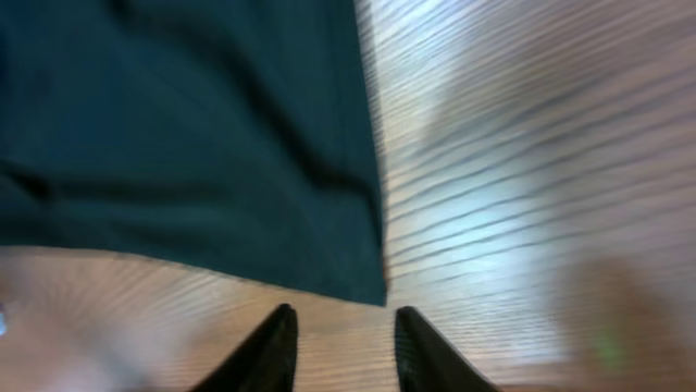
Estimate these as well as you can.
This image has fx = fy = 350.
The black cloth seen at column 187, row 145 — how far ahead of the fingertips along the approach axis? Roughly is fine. That'd be 15cm.
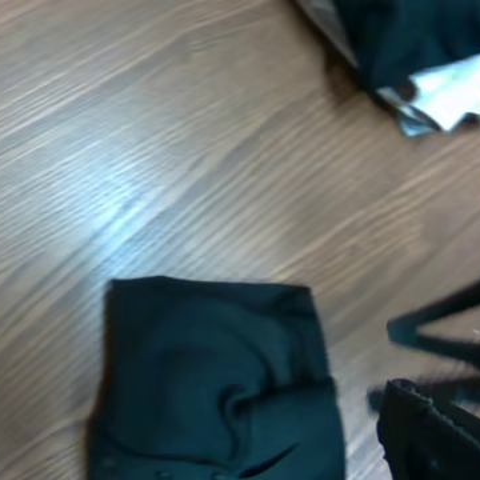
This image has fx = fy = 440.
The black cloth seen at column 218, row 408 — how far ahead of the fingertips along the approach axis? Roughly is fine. That'd be 14cm.
